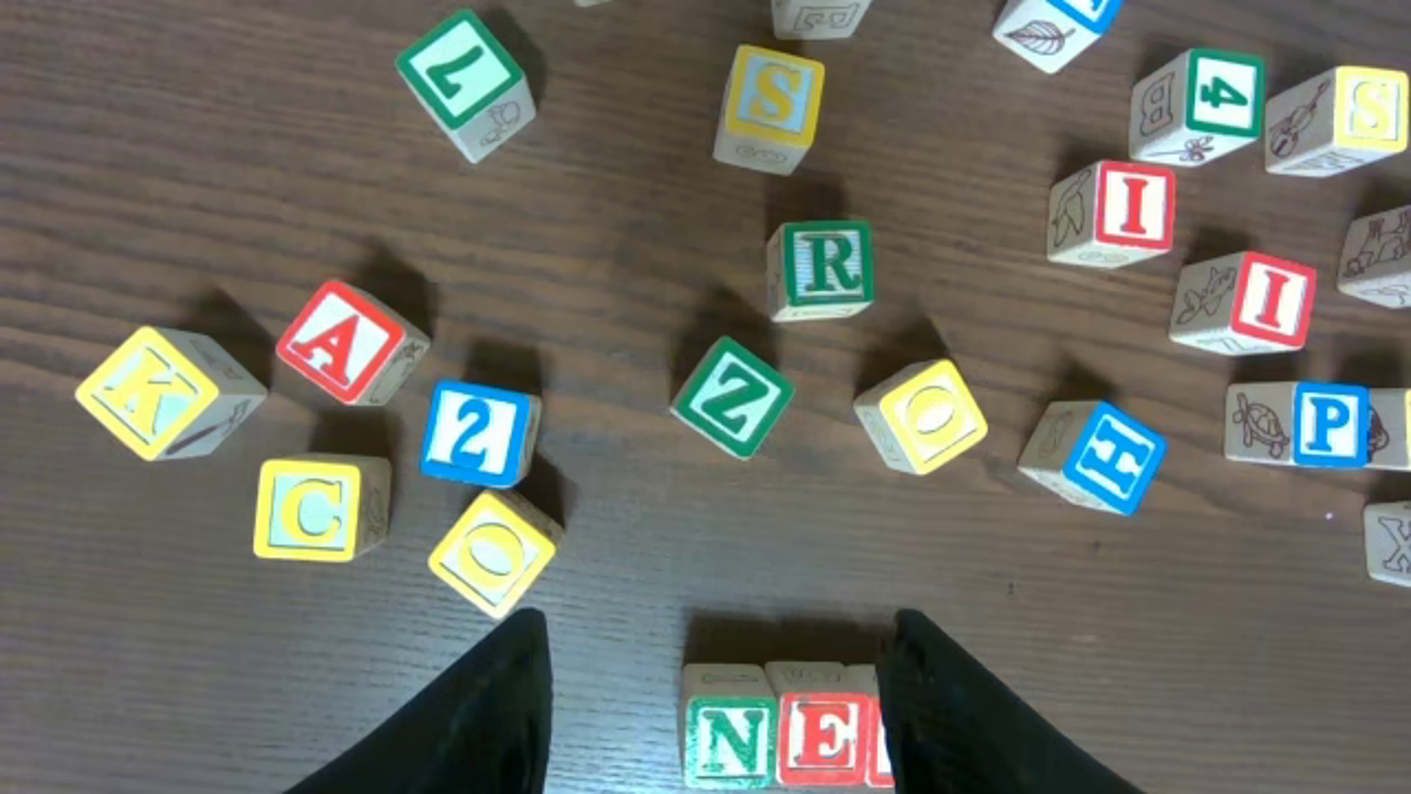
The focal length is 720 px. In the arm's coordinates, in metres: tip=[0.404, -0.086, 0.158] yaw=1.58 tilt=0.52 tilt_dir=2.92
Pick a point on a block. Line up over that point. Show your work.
Block: pixel (168, 393)
Where the gripper would land: (647, 512)
Error right in the image ≈ -0.146 m
Error up in the image ≈ 0.040 m
Image right, in the arm's axes = (cos(yaw), sin(yaw)) = (cos(1.58), sin(1.58)) = (-0.009, 1.000)
Image up, in the arm's axes = (-sin(yaw), cos(yaw)) = (-1.000, -0.009)
Move = error right × image right + error up × image up = -0.146 × (-0.009, 1.000) + 0.040 × (-1.000, -0.009) = (-0.039, -0.146) m
New position = tip + move = (0.404, -0.086) + (-0.039, -0.146) = (0.365, -0.232) m
Length of the move = √((-0.039)² + (-0.146)²) = 0.151 m
Lined up before the move (within 0.02 m)? 0.151 ≥ 0.02, so no
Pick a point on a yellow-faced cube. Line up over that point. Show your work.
Yellow-faced cube: pixel (918, 411)
Where the gripper would land: (647, 512)
Error right in the image ≈ 0.088 m
Error up in the image ≈ 0.037 m
Image right, in the arm's axes = (cos(yaw), sin(yaw)) = (cos(1.58), sin(1.58)) = (-0.009, 1.000)
Image up, in the arm's axes = (-sin(yaw), cos(yaw)) = (-1.000, -0.009)
Move = error right × image right + error up × image up = 0.088 × (-0.009, 1.000) + 0.037 × (-1.000, -0.009) = (-0.038, 0.088) m
New position = tip + move = (0.404, -0.086) + (-0.038, 0.088) = (0.366, 0.002) m
Length of the move = √((-0.038)² + 0.088²) = 0.096 m
Lined up before the move (within 0.02 m)? 0.096 ≥ 0.02, so no
